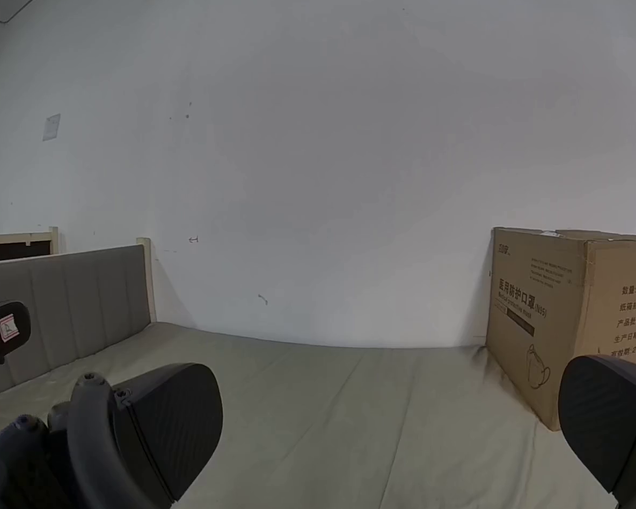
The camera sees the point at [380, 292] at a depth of 118 cm.
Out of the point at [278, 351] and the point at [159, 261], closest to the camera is the point at [278, 351].
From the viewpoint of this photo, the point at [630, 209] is 88 cm away.
